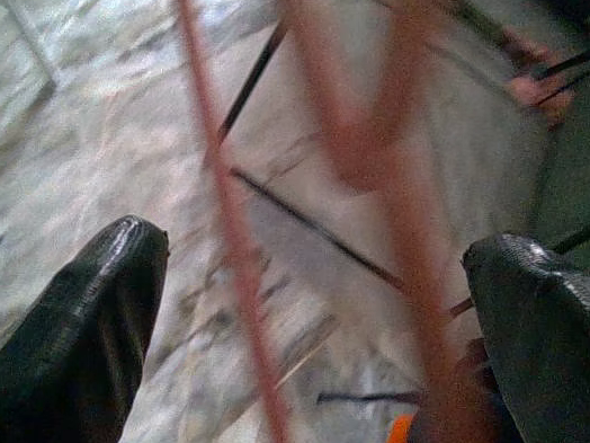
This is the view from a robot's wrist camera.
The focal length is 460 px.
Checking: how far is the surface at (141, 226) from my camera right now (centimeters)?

~9.1 cm

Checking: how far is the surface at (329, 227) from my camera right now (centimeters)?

~89.1 cm

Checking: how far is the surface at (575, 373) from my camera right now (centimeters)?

~6.8 cm

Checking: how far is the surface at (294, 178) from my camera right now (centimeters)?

~89.7 cm

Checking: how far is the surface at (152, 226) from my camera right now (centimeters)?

~9.6 cm

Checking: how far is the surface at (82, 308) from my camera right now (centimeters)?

~6.3 cm

